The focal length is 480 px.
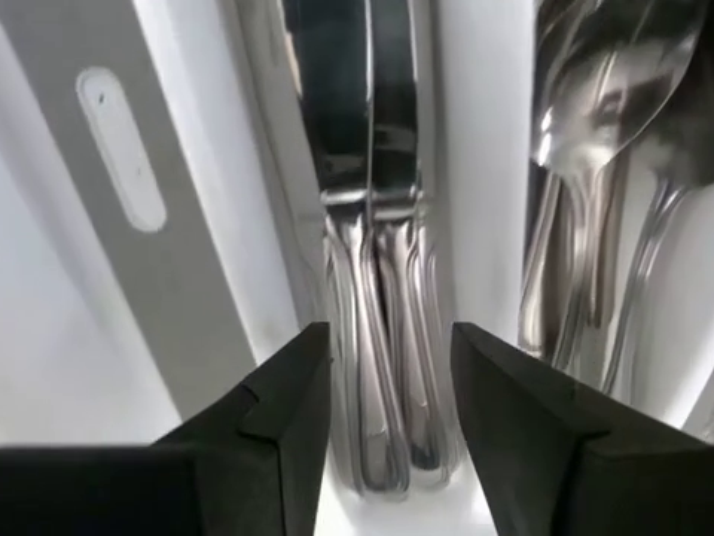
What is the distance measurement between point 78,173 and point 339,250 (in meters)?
0.071

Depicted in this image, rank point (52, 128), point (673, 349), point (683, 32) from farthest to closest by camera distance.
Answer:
1. point (673, 349)
2. point (52, 128)
3. point (683, 32)

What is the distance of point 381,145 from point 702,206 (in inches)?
3.08

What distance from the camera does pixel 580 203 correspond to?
4.82 inches

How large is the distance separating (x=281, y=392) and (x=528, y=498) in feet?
0.131

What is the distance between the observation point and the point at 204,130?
102 millimetres

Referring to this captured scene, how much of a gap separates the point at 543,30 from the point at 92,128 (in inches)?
4.21

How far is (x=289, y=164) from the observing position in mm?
116

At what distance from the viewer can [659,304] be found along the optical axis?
13.5 centimetres

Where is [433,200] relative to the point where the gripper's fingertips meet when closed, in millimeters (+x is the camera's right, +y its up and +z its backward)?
(11, 36, -13)

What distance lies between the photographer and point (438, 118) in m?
0.112

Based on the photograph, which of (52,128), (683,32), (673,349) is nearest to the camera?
(683,32)

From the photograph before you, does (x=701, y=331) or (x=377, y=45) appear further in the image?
(x=701, y=331)

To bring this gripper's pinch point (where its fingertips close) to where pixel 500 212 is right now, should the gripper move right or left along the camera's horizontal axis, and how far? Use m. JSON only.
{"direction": "right", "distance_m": 0.026}

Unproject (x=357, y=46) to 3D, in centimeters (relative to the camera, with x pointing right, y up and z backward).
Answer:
(0.0, 4.7, -10.4)

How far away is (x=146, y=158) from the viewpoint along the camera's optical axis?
0.125 meters

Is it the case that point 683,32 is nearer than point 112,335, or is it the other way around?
point 683,32

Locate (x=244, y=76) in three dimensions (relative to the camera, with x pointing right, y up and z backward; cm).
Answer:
(-2.4, 4.1, -10.5)

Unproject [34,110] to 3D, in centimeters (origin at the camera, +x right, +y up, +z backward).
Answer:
(-7.9, 3.8, -11.7)

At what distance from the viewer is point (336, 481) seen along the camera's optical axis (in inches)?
6.62

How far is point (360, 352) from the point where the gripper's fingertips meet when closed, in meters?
0.033

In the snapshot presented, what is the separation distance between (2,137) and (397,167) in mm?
95

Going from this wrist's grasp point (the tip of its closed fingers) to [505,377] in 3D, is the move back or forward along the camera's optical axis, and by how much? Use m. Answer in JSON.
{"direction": "back", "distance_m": 0.030}

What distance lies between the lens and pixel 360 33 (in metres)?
0.102

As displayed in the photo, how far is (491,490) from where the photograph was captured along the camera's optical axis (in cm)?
8.6

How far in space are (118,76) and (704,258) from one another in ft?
0.498
